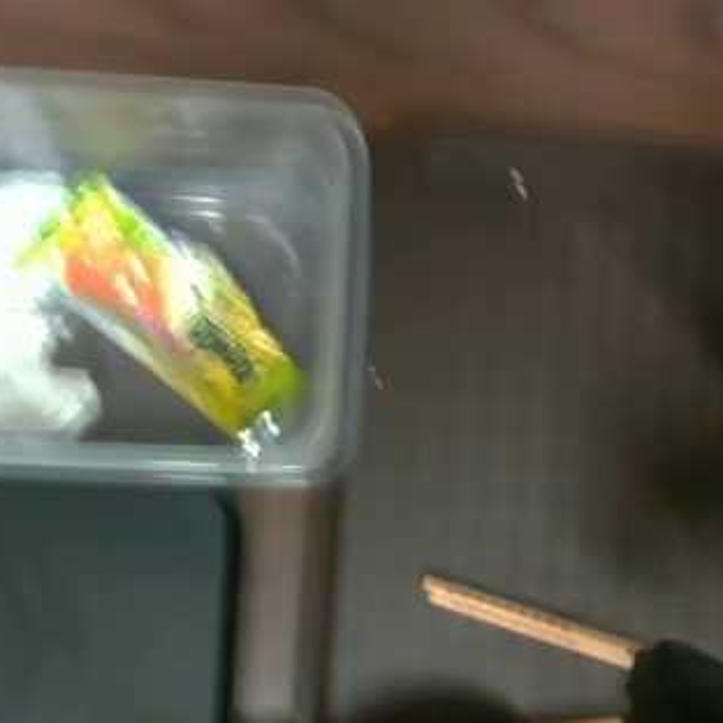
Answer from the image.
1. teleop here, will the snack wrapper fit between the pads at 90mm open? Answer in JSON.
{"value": true}
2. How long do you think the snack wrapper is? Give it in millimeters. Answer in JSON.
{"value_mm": 129}
